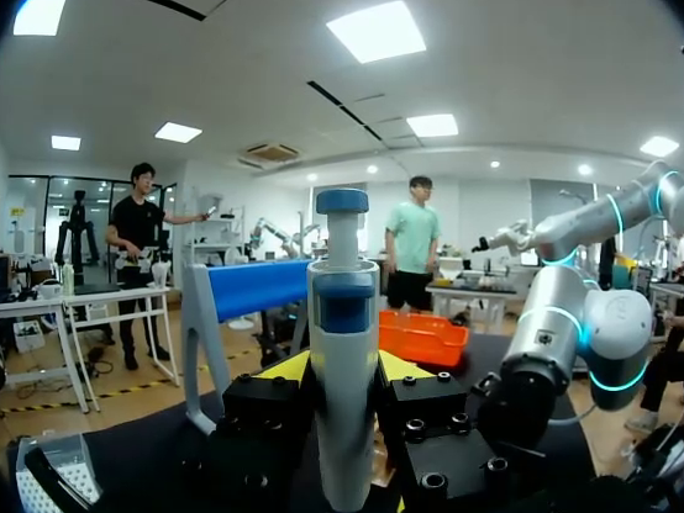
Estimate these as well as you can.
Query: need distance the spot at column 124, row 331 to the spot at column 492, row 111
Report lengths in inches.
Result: ~166.6 inches
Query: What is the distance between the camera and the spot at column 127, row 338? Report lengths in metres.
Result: 1.495 metres, roughly.
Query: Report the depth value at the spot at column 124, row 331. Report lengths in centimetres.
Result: It's about 147.1 centimetres away.
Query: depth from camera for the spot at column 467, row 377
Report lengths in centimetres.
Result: Close to 51.4 centimetres.
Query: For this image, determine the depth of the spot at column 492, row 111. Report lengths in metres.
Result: It's about 2.342 metres away.
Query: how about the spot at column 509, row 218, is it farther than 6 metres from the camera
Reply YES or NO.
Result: NO
